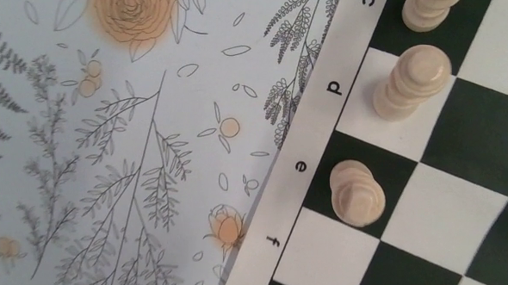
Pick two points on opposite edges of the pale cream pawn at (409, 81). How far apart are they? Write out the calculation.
Real span ≈ 1.4 cm
Edge pixels: (394, 66), (427, 99)
Span in pixels = √((427 − 394)² + (99 − 66)²) = 47 px
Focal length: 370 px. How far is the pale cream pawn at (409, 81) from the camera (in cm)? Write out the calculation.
Distance = focal length × real span / span in pixels = 370 × 1.4 / 47 = 11.0 cm
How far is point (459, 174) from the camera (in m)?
0.153
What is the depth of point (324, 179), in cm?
16.6
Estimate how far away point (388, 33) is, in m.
0.153
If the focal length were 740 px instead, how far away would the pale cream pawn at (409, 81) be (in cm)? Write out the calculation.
Distance = focal length × real span / span in pixels = 740 × 1.4 / 47 = 22.0 cm
